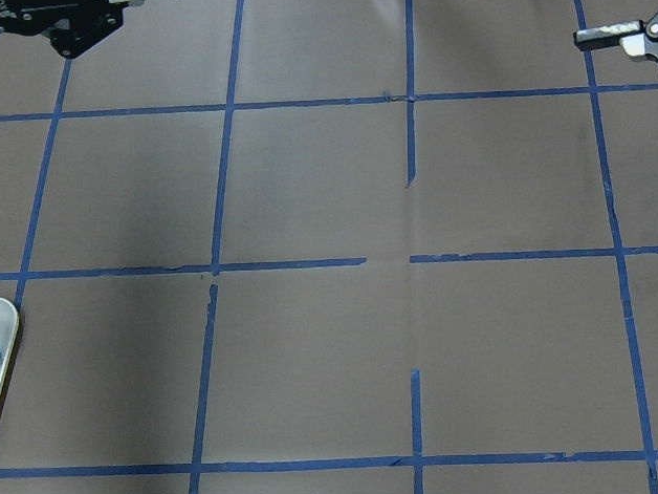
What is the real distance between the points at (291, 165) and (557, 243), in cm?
35.2
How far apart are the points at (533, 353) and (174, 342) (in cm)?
41.7
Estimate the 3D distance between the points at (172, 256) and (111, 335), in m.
0.118
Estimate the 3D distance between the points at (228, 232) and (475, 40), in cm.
43.0
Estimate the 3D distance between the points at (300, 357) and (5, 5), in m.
0.473
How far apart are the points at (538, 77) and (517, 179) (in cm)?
16.3
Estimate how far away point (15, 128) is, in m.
0.995
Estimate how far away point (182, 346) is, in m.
0.855
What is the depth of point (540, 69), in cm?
98.5
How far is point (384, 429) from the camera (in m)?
0.799
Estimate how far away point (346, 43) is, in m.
1.030
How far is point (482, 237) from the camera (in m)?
0.894
